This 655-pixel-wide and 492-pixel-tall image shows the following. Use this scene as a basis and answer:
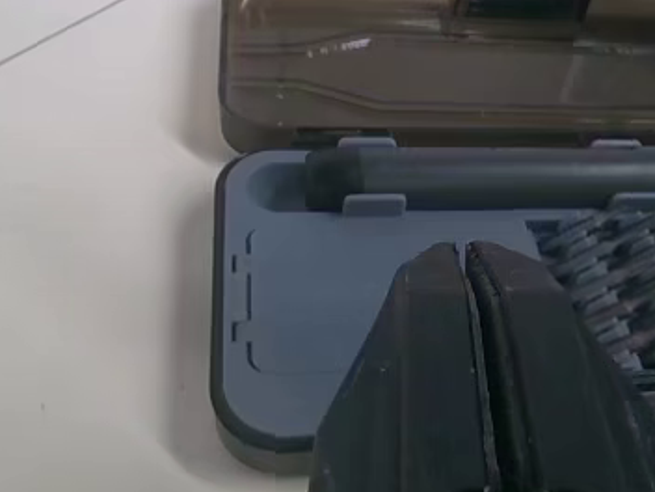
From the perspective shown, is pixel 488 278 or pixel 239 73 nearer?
pixel 488 278

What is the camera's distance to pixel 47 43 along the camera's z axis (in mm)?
229

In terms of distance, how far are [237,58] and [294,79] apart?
19 millimetres

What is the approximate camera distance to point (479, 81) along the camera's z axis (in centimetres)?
23.1

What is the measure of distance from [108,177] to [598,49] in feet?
0.541

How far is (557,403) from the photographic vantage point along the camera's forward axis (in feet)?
0.206

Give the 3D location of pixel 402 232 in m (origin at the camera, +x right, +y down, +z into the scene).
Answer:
(0.018, -0.003, 0.178)

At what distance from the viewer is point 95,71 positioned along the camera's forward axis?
0.224m

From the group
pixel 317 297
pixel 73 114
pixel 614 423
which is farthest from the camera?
pixel 73 114

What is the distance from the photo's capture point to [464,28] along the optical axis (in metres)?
0.246

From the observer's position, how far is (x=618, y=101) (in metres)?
0.228

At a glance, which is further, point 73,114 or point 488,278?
point 73,114

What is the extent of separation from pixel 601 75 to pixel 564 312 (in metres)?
0.187

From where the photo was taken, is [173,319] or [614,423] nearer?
[614,423]

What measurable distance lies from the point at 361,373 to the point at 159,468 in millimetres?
98

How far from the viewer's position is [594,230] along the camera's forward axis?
18.0 centimetres

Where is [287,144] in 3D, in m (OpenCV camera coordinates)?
(-0.011, -0.028, 0.199)

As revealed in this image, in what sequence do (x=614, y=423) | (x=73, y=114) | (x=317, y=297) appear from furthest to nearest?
1. (x=73, y=114)
2. (x=317, y=297)
3. (x=614, y=423)

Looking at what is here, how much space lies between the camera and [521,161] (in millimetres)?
183

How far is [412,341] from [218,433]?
0.099 m

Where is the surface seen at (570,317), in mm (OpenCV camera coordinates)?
(24, 7, 72)

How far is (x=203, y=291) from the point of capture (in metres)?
0.181

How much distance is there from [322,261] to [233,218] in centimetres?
2.4
